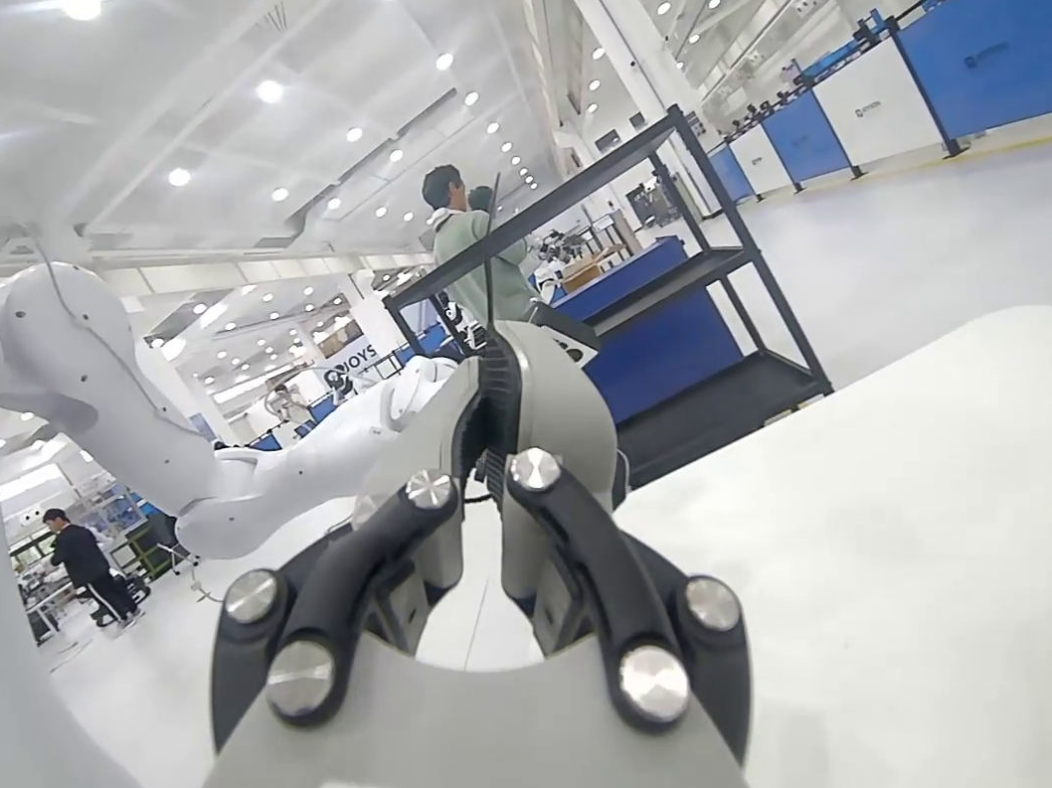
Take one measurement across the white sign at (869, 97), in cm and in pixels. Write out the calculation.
Physical size: about 83.2 cm
Edge pixels: (852, 63), (898, 153)
Size in the image = sqrt((898 - 852)^2 + (153 - 63)^2) = 101 px
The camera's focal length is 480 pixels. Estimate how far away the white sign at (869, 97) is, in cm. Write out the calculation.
Depth = focal length * physical size / size in the image = 480 * 83.2 / 101 = 395.4 cm
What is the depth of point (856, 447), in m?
0.44
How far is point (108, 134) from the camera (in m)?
3.58
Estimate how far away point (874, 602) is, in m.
0.29
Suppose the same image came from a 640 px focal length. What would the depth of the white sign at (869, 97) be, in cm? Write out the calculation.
Depth = focal length * physical size / size in the image = 640 * 83.2 / 101 = 527.2 cm
